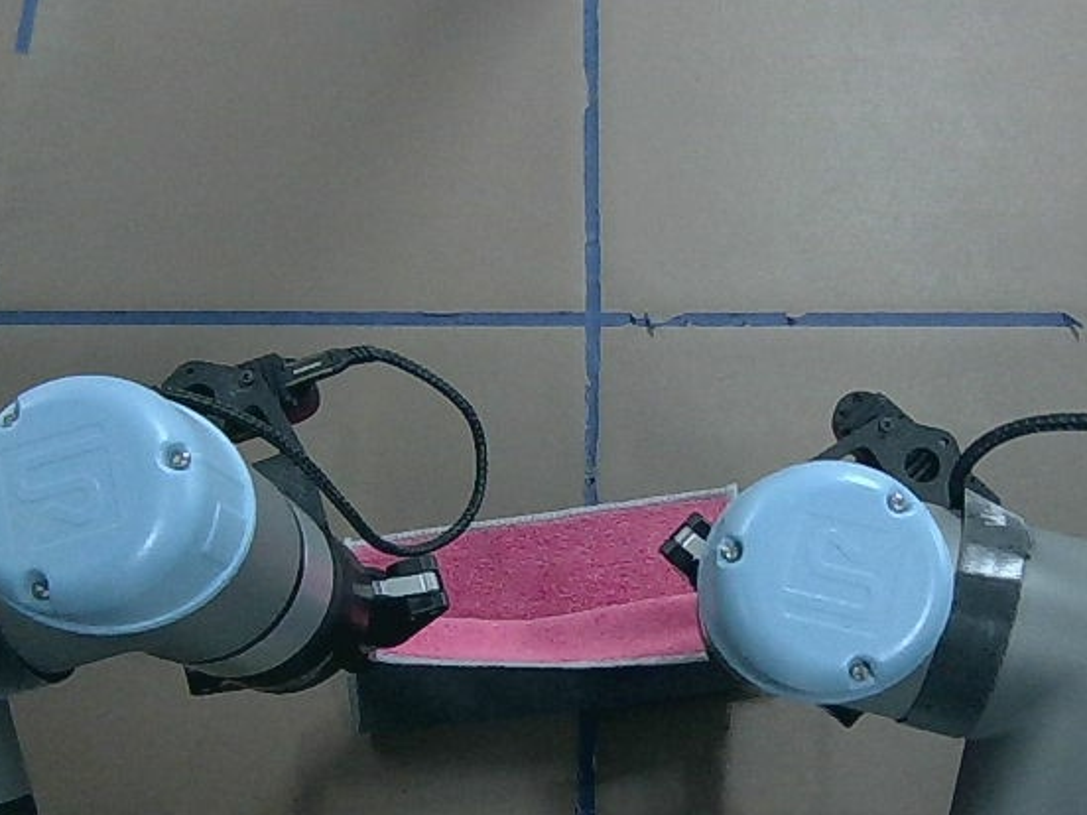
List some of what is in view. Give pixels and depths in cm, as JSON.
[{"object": "pink towel with white edge", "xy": [595, 583], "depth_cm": 82.7}]
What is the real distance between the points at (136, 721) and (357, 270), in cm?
31.6
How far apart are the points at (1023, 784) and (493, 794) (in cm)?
41.3
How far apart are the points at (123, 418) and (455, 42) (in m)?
0.638
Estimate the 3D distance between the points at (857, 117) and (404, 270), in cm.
33.0
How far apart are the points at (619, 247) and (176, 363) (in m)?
0.297
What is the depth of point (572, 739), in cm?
79.8
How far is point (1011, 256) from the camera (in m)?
0.921
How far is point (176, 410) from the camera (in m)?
0.416
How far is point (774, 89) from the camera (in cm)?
96.5
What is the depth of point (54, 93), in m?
0.953
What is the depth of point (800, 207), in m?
0.930
